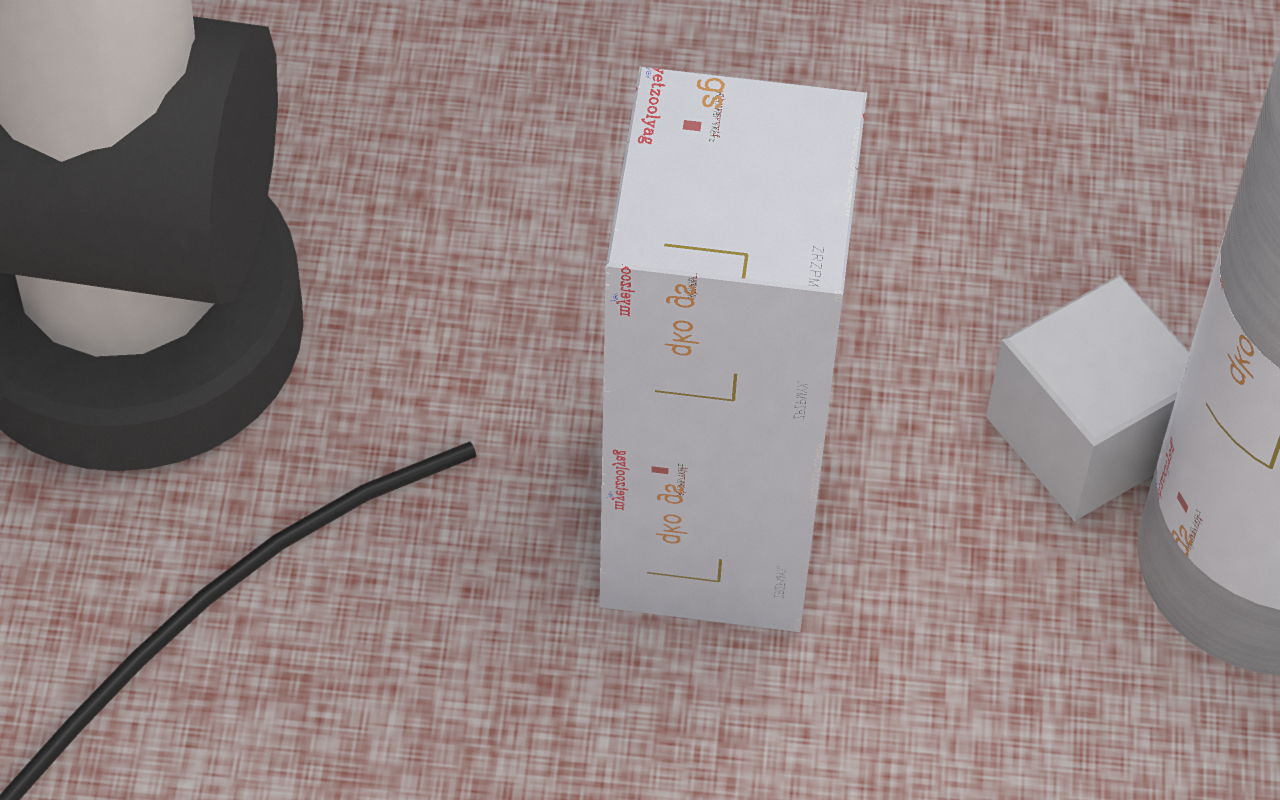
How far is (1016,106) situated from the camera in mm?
1124

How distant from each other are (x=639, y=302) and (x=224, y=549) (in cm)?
21.7

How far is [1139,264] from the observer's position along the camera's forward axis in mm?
1087

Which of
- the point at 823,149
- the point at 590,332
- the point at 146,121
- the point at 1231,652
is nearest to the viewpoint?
the point at 823,149

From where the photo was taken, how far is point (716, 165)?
87.0 cm

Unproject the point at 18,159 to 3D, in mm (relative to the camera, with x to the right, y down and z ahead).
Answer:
(-185, -71, 936)

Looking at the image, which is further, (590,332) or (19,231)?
(590,332)

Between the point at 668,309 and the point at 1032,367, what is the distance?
183 millimetres

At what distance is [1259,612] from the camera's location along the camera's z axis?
971 millimetres

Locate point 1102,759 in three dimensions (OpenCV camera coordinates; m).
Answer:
(0.144, 0.112, 0.981)

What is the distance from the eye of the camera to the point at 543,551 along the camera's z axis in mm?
1019

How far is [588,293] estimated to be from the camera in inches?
42.34

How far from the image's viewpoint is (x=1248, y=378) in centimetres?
89.2

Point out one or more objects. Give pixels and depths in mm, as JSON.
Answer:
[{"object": "box", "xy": [722, 342], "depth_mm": 874}]

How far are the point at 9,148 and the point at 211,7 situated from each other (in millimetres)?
220

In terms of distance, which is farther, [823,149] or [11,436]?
[11,436]

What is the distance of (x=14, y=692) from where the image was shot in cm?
98.7

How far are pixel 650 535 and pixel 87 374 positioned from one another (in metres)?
0.193
